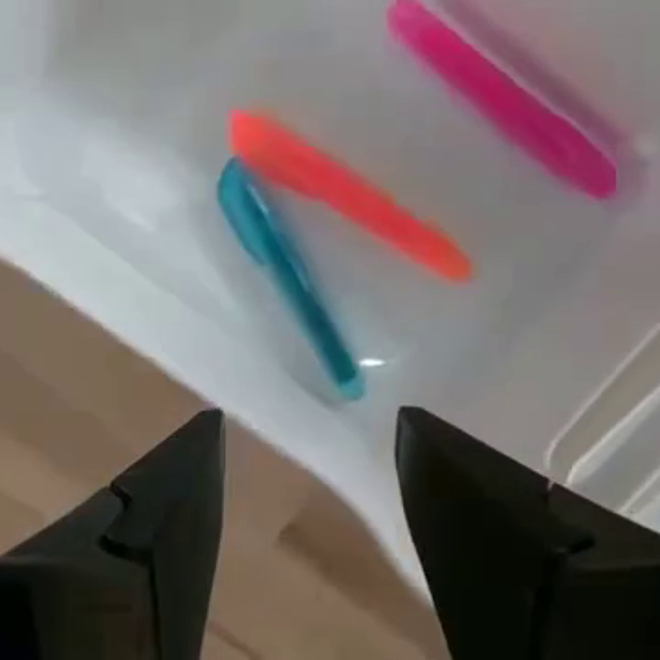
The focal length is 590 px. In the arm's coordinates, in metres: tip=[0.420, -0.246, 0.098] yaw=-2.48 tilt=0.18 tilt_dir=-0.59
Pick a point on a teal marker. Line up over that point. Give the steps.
Teal marker: pixel (290, 275)
Going straight down, the gripper lands at: (306, 334)
Gap right in the picture ≈ -0.006 m
Gap up in the picture ≈ 0.020 m
Picture right, in the arm's axes = (cos(yaw), sin(yaw)) = (cos(-2.48), sin(-2.48)) = (-0.789, -0.614)
Picture up, in the arm's axes = (-sin(yaw), cos(yaw)) = (0.614, -0.789)
Move = gap right × picture right + gap up × picture up = -0.006 × (-0.789, -0.614) + 0.020 × (0.614, -0.789) = (0.017, -0.012) m
New position = tip + move = (0.420, -0.246) + (0.017, -0.012) = (0.437, -0.258) m
Distance to move = √(0.017² + (-0.012)²) = 0.021 m
Lined up before the move (within 0.02 m)? 0.021 ≥ 0.02, so no
